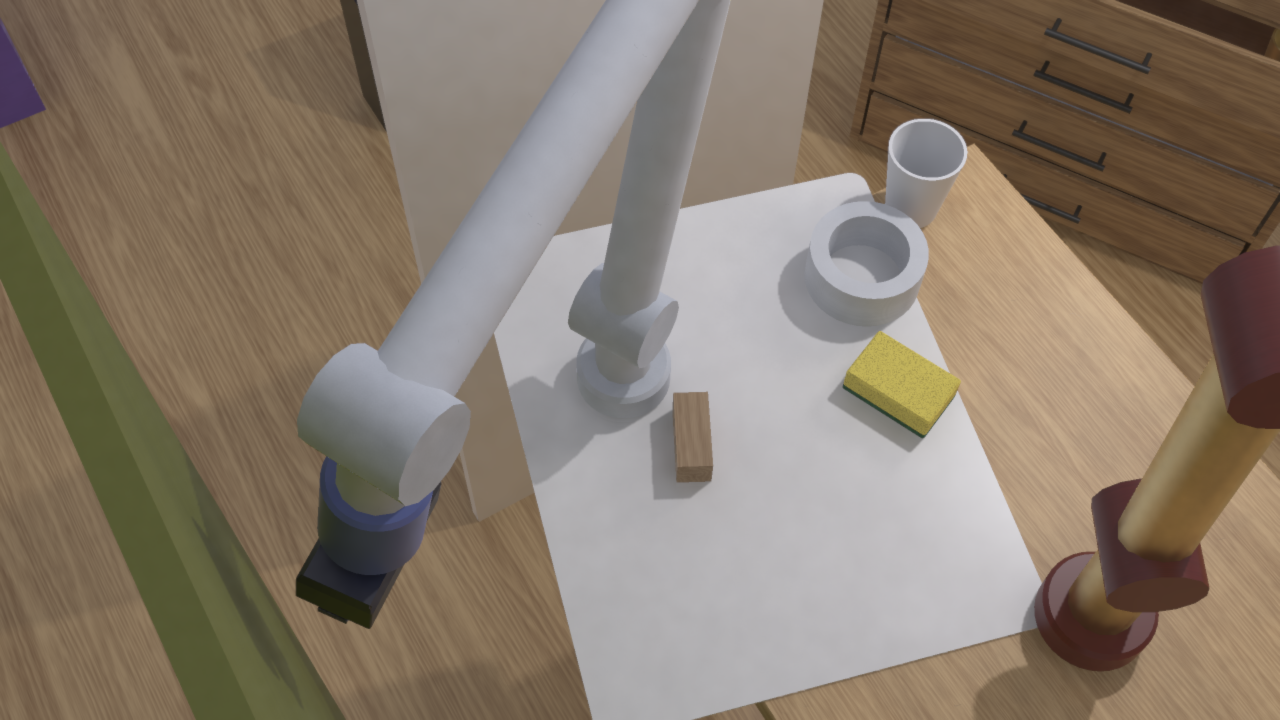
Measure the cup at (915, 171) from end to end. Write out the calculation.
True size ≈ 9.1 cm
Edge pixels: (896, 207), (942, 122)
Size in pixels = √((942 - 896)² + (207 - 122)²) = 97 px
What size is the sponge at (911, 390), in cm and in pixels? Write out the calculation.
True size ≈ 9.0 cm
Edge pixels: (858, 356), (943, 410)
Size in pixels = √((943 - 858)² + (410 - 356)²) = 101 px
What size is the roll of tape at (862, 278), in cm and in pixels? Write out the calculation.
True size ≈ 12.0 cm
Edge pixels: (852, 324), (879, 203)
Size in pixels = √((879 - 852)² + (324 - 203)²) = 124 px
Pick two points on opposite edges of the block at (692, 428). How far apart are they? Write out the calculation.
True size ≈ 8.0 cm
Edge pixels: (690, 392), (695, 481)
Size in pixels = √((695 - 690)² + (481 - 392)²) = 89 px
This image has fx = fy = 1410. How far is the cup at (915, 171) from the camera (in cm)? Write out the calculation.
Depth = focal length · true size / size in pixels = 1410 · 9.1 / 97 = 132.3 cm
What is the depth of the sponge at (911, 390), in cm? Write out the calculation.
Depth = focal length · true size / size in pixels = 1410 · 9.0 / 101 = 125.6 cm
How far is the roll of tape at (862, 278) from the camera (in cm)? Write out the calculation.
Depth = focal length · true size / size in pixels = 1410 · 12.0 / 124 = 136.5 cm
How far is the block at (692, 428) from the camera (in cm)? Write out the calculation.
Depth = focal length · true size / size in pixels = 1410 · 8.0 / 89 = 126.7 cm
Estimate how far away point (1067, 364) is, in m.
1.31
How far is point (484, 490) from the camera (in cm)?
212.4
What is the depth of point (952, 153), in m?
1.35
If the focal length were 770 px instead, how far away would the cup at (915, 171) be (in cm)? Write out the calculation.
Depth = focal length · true size / size in pixels = 770 · 9.1 / 97 = 72.2 cm
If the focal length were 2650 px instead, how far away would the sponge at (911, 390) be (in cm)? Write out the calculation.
Depth = focal length · true size / size in pixels = 2650 · 9.0 / 101 = 236.1 cm
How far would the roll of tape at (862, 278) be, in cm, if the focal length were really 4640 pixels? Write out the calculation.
Depth = focal length · true size / size in pixels = 4640 · 12.0 / 124 = 449.0 cm
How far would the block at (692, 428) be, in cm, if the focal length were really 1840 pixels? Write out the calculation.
Depth = focal length · true size / size in pixels = 1840 · 8.0 / 89 = 165.4 cm
